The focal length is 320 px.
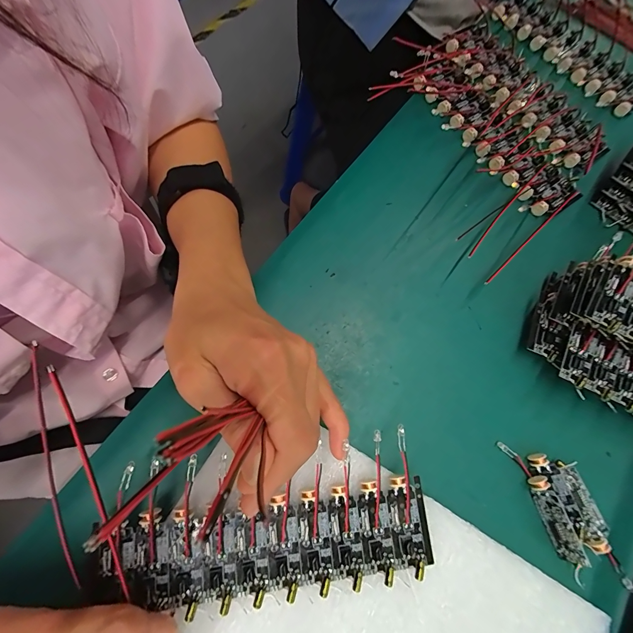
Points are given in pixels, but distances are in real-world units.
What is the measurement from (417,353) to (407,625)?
14.0 cm

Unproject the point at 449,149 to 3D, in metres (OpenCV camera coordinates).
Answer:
(0.106, -0.134, 0.256)

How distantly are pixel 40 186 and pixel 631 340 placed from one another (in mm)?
323

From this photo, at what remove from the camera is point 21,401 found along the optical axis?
0.894 ft

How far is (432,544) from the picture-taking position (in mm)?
166

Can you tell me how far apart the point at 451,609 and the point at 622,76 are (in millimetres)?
435

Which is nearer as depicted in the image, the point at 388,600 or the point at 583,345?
the point at 388,600

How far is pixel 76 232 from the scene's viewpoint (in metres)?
0.18

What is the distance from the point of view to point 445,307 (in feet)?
0.72

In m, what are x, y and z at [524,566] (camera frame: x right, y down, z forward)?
(0.109, 0.131, 0.167)

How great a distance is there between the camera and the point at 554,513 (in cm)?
17.7

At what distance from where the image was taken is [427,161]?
0.840 ft

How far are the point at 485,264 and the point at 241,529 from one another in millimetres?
226

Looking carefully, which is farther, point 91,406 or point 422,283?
point 91,406

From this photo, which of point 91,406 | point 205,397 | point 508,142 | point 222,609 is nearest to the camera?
point 205,397

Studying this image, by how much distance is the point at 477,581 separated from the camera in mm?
164

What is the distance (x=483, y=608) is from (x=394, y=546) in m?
0.05

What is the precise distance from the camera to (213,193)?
22.6 cm

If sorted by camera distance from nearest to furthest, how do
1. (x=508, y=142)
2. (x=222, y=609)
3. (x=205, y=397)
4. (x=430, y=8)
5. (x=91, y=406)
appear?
(x=205, y=397)
(x=222, y=609)
(x=508, y=142)
(x=91, y=406)
(x=430, y=8)

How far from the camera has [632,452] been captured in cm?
19.3

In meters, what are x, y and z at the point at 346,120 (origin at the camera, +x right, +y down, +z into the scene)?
(0.055, -0.356, 0.580)

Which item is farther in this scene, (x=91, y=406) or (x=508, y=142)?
(x=91, y=406)

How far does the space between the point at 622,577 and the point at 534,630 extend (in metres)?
0.07
